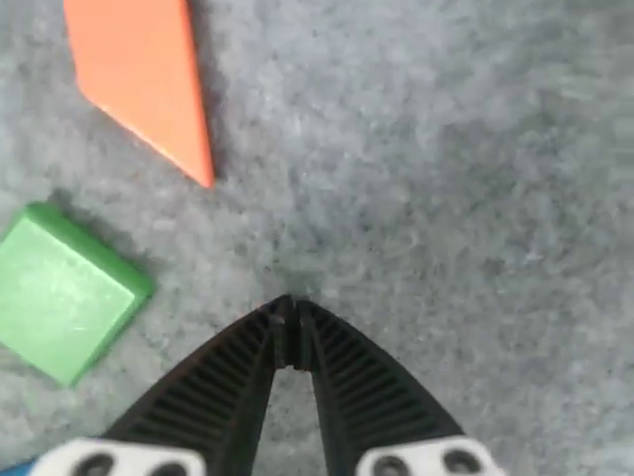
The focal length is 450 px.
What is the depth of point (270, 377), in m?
0.108
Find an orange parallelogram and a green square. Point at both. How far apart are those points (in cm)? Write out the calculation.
Orange parallelogram: at (144, 79), depth ≈ 10.2 cm
Green square: at (64, 294), depth ≈ 11.1 cm
Difference in the image plane ≈ 5.5 cm
Depth difference = 11.1 - 10.2 = 0.9 cm
Distance = sqrt(difference in the image plane^2 + depth difference^2) = sqrt(5.5^2 + 0.9^2) = 5.6 cm
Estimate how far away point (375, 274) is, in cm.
12.3
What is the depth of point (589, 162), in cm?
11.9
